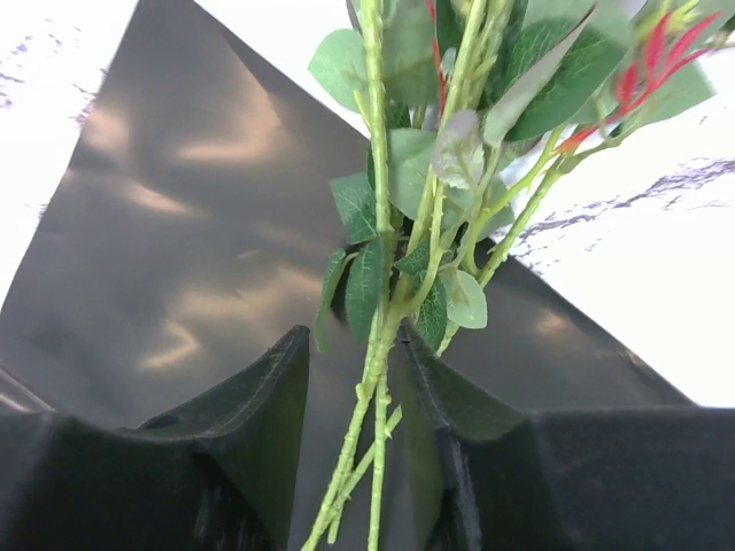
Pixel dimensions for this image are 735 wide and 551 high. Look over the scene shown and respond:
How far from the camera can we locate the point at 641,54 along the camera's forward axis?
0.135m

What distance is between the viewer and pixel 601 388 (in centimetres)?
20.6

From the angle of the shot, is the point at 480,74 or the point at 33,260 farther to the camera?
the point at 33,260

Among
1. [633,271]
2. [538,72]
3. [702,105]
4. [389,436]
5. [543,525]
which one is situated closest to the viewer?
[543,525]

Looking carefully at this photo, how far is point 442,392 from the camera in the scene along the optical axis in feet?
0.295

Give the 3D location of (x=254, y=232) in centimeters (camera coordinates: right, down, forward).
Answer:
(-5.7, -2.2, 22.1)

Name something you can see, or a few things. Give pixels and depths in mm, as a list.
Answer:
- stems [373,344]: 193 mm

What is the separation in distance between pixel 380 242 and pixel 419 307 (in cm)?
3.0

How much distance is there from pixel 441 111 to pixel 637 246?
3.98 inches

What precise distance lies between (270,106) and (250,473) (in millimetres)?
164

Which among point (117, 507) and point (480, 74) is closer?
point (117, 507)

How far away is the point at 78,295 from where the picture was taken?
0.858 ft

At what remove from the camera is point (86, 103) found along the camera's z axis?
219 millimetres

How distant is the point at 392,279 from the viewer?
18.3 centimetres

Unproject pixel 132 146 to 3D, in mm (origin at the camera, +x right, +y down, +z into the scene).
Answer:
(-118, -65, 221)

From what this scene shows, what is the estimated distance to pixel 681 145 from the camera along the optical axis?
6.59 inches

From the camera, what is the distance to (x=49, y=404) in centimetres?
30.0

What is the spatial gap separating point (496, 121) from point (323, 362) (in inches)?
5.84
